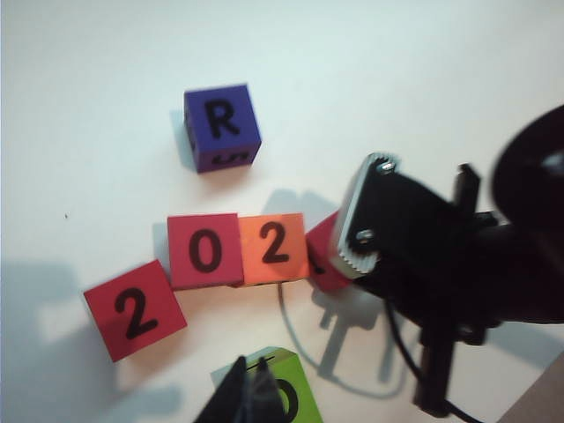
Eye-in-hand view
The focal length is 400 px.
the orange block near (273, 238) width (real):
4.9 cm
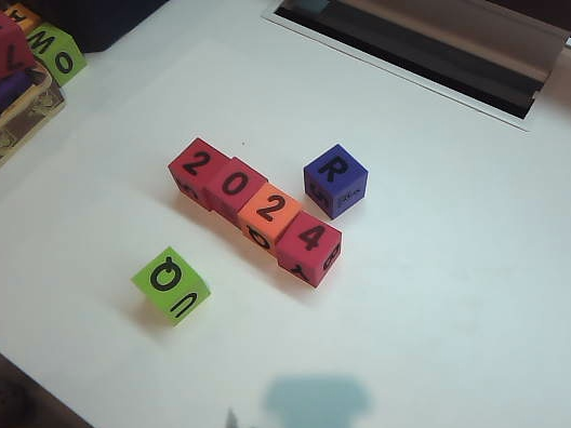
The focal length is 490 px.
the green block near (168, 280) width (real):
6.5 cm
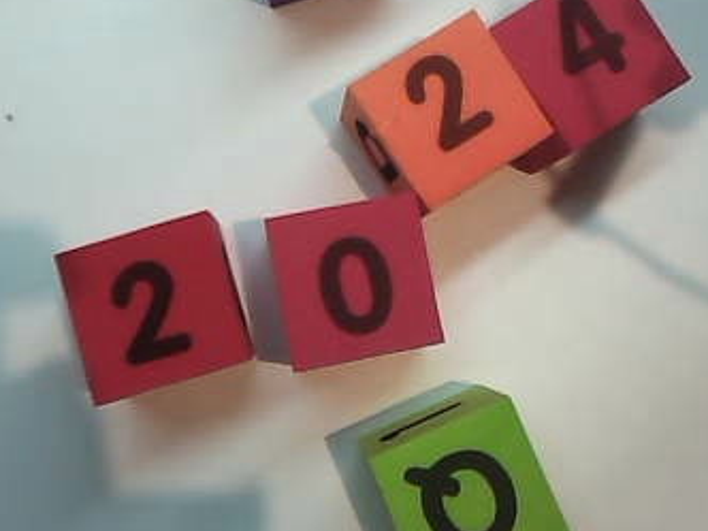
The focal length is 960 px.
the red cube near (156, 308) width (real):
5.1 cm
